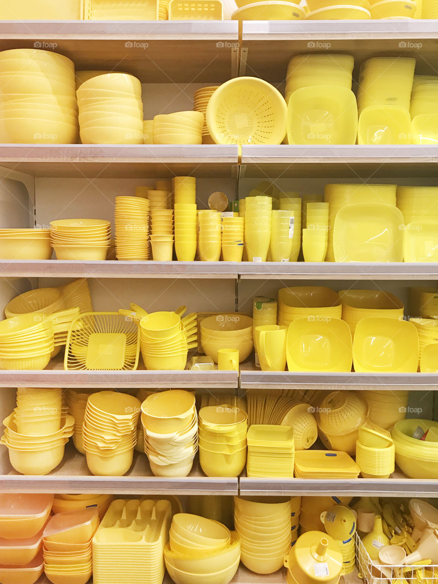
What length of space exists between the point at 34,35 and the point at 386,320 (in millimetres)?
1978

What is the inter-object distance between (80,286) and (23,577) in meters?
1.32

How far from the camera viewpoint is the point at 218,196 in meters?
2.02

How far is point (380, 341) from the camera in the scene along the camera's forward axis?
1894 mm

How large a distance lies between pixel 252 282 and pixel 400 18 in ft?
4.46

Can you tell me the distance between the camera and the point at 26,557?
5.61 feet

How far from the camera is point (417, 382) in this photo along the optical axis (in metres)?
1.70

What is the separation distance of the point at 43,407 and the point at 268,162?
4.79ft

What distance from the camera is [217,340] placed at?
6.18ft

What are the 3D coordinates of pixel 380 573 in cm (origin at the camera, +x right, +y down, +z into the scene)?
(70, 123, 173)

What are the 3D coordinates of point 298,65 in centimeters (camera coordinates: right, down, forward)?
(35, -101, 177)

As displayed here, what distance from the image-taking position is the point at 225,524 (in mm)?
2053

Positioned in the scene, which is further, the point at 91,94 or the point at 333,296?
the point at 333,296

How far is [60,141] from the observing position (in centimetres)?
176

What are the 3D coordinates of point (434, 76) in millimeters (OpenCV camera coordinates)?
(1004, -1002, 1846)

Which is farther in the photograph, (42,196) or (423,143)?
(42,196)

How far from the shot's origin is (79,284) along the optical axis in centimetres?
207

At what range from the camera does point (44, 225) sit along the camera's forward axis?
2.14 meters

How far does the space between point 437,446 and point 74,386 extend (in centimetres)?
161

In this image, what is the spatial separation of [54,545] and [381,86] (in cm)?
248
